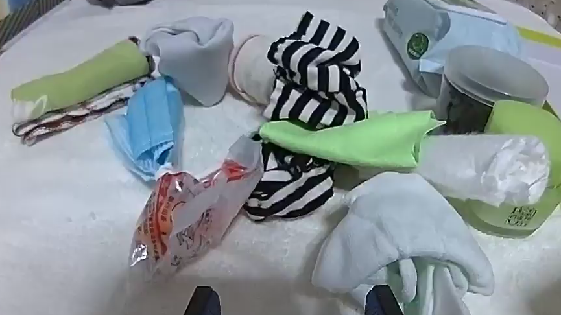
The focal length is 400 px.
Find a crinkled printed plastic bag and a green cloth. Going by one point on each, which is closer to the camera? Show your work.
Crinkled printed plastic bag: pixel (187, 213), depth ~ 14.2 cm
Green cloth: pixel (350, 137), depth ~ 18.2 cm
Depths: 14.2 < 18.2
Answer: crinkled printed plastic bag
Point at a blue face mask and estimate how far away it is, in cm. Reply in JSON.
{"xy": [155, 129], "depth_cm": 19.5}
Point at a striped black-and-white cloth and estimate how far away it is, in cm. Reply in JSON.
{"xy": [314, 90], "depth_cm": 20.0}
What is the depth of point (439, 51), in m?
0.260
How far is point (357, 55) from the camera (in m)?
0.206
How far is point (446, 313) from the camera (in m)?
0.129
